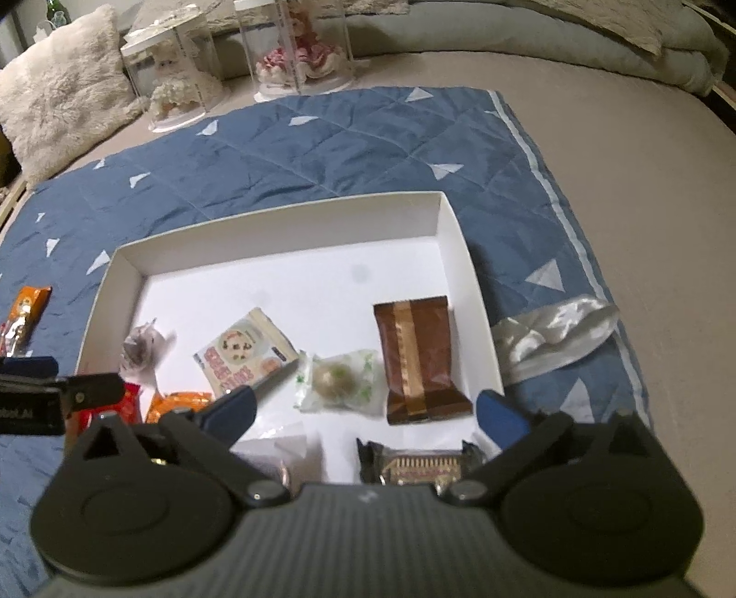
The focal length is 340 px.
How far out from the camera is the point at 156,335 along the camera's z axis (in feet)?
0.904

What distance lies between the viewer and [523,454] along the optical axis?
0.217ft

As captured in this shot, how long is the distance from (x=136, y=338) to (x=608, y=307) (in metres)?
0.389

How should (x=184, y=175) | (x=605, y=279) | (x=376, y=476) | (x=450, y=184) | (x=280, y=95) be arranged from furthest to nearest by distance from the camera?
(x=280, y=95) → (x=184, y=175) → (x=450, y=184) → (x=605, y=279) → (x=376, y=476)

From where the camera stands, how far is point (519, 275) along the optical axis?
10.93 inches

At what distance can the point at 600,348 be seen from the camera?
0.224m

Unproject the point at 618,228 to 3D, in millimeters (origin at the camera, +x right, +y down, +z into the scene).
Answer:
(292, -97, 312)

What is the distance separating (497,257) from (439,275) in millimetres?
59

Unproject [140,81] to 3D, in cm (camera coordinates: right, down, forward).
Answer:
(-58.4, -58.7, 56.8)

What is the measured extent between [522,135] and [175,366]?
19.27 inches

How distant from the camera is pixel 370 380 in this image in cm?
22.5

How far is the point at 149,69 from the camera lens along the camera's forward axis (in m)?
0.553

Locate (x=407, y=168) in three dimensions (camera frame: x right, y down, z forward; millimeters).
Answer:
(44, -162, 361)

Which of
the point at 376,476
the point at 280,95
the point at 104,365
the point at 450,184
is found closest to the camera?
the point at 376,476

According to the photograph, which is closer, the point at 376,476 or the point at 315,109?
the point at 376,476

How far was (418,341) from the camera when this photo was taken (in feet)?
0.781

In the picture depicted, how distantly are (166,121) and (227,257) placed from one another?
0.510m

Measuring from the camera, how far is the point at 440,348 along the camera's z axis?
232 millimetres

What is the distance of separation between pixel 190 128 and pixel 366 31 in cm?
44.9

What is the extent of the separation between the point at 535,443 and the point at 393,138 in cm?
40.4

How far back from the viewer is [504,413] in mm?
104

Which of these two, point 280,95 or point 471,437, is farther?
point 280,95
